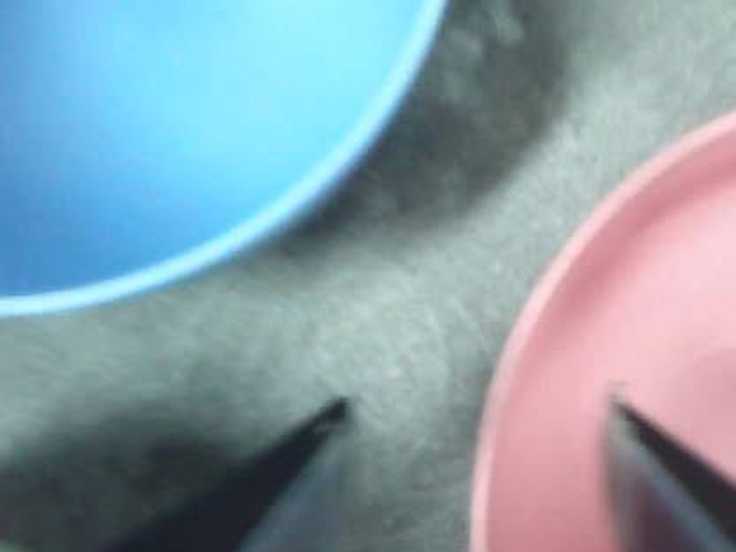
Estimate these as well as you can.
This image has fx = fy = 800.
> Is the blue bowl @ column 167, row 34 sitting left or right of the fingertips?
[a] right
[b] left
b
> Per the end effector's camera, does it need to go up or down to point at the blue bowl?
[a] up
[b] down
a
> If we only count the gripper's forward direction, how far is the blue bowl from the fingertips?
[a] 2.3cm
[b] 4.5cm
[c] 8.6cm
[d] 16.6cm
c
